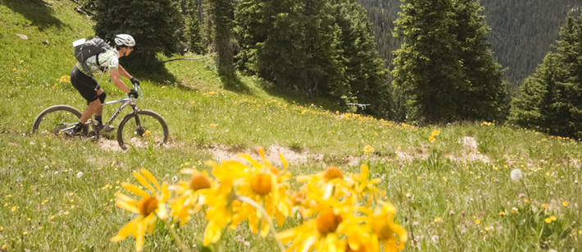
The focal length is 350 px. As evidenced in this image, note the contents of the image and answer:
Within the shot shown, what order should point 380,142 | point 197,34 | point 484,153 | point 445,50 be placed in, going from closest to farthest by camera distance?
point 484,153
point 380,142
point 445,50
point 197,34

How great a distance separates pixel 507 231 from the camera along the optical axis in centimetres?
262

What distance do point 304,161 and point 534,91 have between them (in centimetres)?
3859

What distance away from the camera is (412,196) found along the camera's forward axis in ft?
12.4

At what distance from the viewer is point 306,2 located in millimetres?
27031

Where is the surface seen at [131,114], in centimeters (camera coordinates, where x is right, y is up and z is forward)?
(-401, 29, 871)

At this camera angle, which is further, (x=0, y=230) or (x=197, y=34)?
(x=197, y=34)

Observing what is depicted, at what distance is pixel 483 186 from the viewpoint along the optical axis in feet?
14.4

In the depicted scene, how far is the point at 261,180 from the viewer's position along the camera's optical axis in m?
1.10

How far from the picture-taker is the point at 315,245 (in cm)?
102

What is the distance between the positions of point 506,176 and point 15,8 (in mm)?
28626

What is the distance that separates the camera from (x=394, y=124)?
1811cm

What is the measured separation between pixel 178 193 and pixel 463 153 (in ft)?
30.9

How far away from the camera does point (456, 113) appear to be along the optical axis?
94.3 ft

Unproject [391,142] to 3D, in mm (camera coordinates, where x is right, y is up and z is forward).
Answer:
(3180, -519, 10977)

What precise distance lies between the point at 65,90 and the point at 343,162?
11.9 metres

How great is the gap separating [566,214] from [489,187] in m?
1.25

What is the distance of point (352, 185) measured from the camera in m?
1.34

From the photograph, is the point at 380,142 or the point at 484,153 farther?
the point at 380,142

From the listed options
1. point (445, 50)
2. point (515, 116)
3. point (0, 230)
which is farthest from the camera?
point (515, 116)

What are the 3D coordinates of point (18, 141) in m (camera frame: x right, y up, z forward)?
(-6.21, -0.35, 7.89)

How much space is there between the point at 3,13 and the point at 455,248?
91.0ft

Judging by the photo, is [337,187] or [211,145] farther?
[211,145]
